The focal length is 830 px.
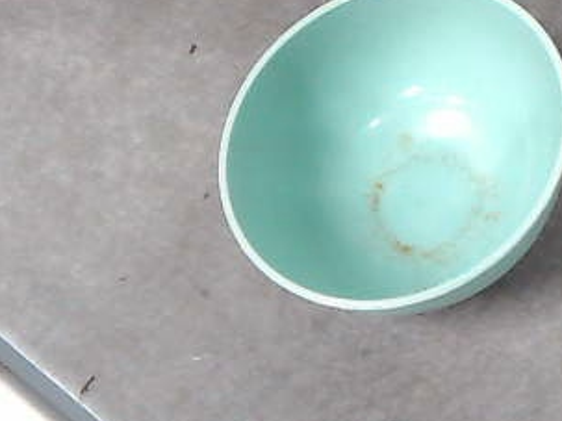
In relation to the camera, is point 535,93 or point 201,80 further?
point 201,80

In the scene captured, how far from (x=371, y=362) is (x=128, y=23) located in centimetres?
21.7

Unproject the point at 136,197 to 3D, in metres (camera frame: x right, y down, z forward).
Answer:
(-0.063, -0.005, 0.377)

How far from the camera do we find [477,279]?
0.798 ft

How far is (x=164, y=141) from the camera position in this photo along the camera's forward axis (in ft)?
1.258

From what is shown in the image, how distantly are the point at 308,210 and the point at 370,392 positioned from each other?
0.233 ft

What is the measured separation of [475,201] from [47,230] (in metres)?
0.195

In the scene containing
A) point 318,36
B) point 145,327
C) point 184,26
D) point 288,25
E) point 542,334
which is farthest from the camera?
point 184,26

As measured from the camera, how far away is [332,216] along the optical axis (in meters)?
0.321

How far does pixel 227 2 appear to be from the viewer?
0.401 m

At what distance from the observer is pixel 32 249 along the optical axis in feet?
1.275

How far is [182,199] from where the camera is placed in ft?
1.204

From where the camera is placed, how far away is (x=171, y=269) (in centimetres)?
35.4

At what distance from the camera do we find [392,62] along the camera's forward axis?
31.5cm

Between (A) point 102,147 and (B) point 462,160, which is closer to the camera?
(B) point 462,160

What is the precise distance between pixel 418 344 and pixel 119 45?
0.711 feet

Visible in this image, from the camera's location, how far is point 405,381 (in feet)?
0.963

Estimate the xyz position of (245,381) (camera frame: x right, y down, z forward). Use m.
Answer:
(-0.013, 0.065, 0.320)

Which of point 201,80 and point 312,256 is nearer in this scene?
point 312,256

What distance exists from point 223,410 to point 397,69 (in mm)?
146

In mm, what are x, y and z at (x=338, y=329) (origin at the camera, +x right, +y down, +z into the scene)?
(22, 45, 313)

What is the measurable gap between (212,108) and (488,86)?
0.131m

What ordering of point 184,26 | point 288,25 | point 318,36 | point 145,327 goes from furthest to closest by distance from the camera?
point 184,26 > point 288,25 > point 145,327 > point 318,36
